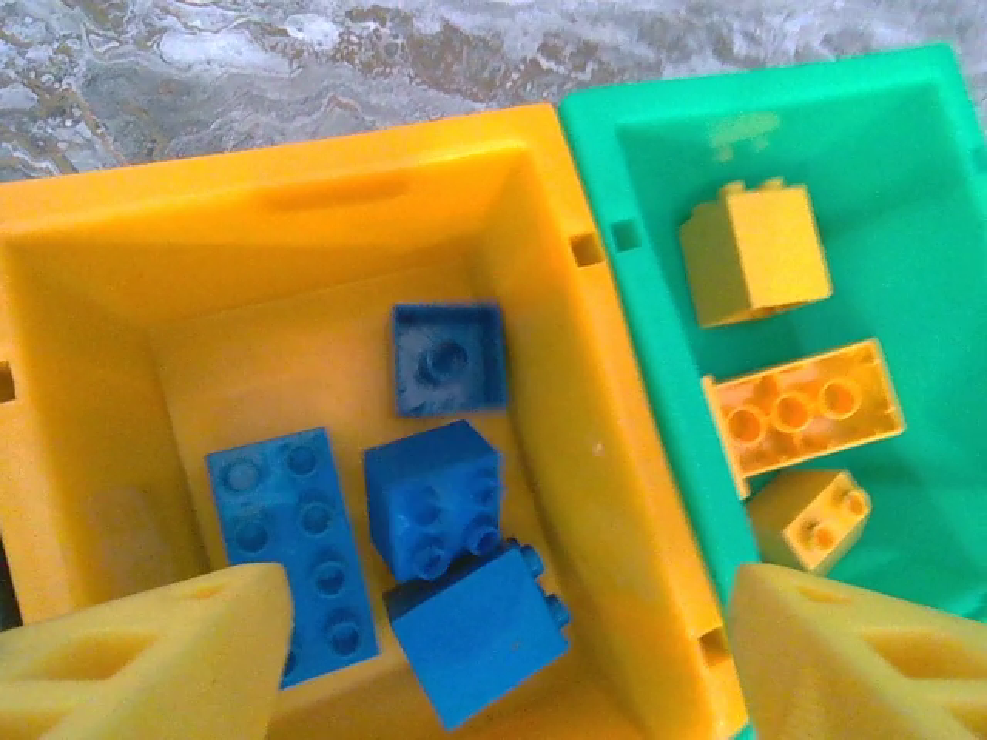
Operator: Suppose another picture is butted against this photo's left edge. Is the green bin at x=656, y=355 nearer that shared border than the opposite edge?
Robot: no
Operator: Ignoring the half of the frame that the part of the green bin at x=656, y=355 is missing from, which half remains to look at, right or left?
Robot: right
